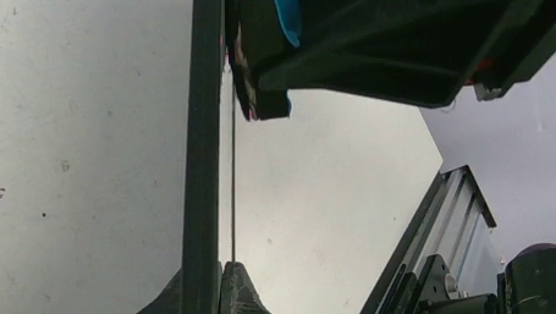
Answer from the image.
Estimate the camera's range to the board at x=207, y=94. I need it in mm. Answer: 98 millimetres
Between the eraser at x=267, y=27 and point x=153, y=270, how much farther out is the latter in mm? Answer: 66 millimetres
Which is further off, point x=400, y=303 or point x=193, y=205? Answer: point x=400, y=303
